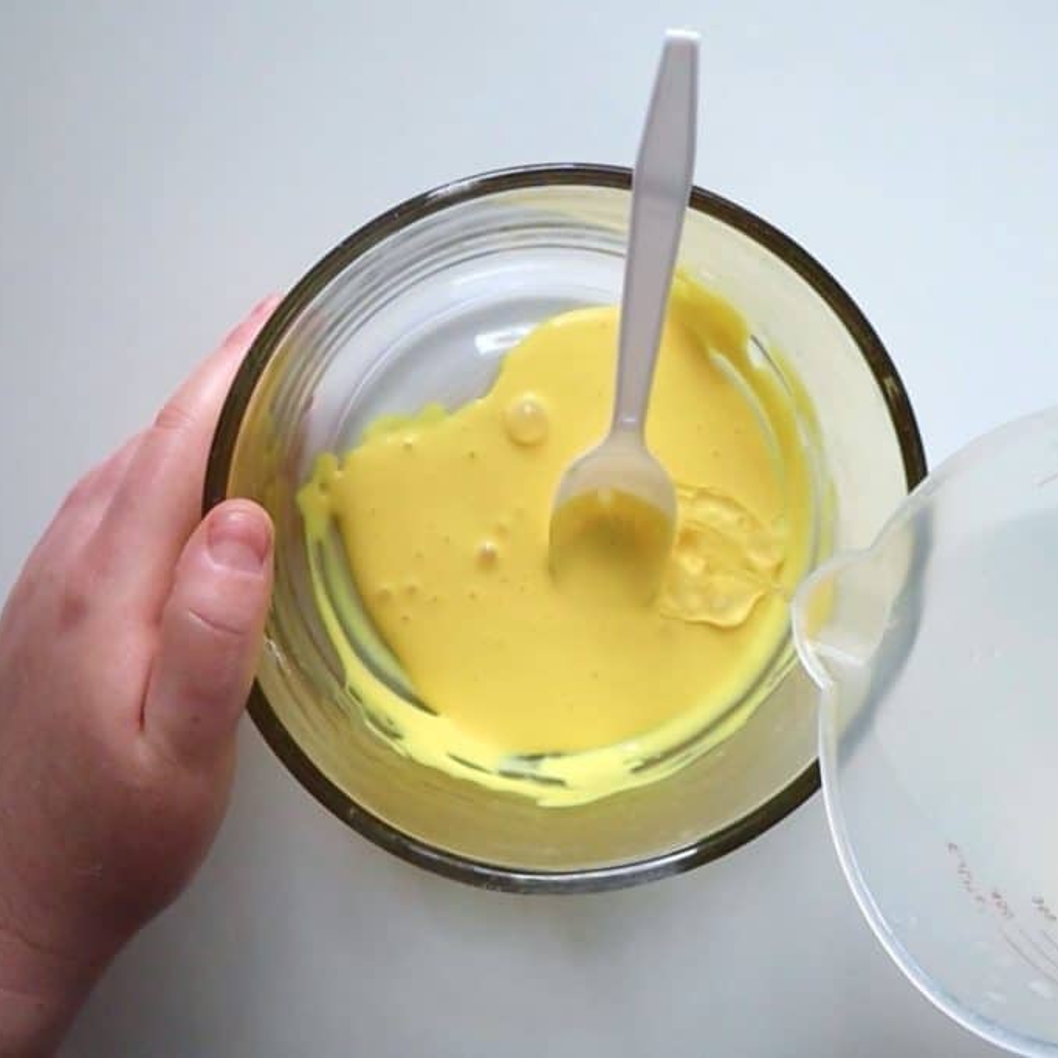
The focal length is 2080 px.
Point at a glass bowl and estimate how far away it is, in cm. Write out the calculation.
Position in the image: (453, 349)
Endpoints: (535, 888), (547, 166)
Size in pixels = √((547 − 535)² + (888 − 166)²) = 722 px
Physical size ≈ 17.9 cm
Distance from the camera = focal length × physical size ÷ size in pixels = 2080 × 17.9 ÷ 722 = 51.6 cm
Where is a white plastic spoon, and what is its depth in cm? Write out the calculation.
Position in the image: (621, 459)
Endpoints: (611, 549), (682, 30)
Size in pixels = √((682 − 611)² + (549 − 30)²) = 524 px
Physical size ≈ 12.1 cm
Distance from the camera = focal length × physical size ÷ size in pixels = 2080 × 12.1 ÷ 524 = 48.0 cm
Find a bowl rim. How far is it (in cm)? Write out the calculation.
Position in the image: (259, 366)
Endpoints: (494, 885), (583, 161)
Size in pixels = √((583 − 494)² + (885 − 161)²) = 729 px
Physical size ≈ 17.1 cm
Distance from the camera = focal length × physical size ÷ size in pixels = 2080 × 17.1 ÷ 729 = 48.8 cm
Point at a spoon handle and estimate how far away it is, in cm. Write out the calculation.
Position in the image: (654, 223)
Endpoints: (626, 431), (682, 30)
Size in pixels = √((682 − 626)² + (431 − 30)²) = 405 px
Physical size ≈ 8.6 cm
Distance from the camera = focal length × physical size ÷ size in pixels = 2080 × 8.6 ÷ 405 = 44.2 cm
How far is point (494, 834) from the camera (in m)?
0.505
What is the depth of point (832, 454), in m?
0.522
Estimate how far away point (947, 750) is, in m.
0.479
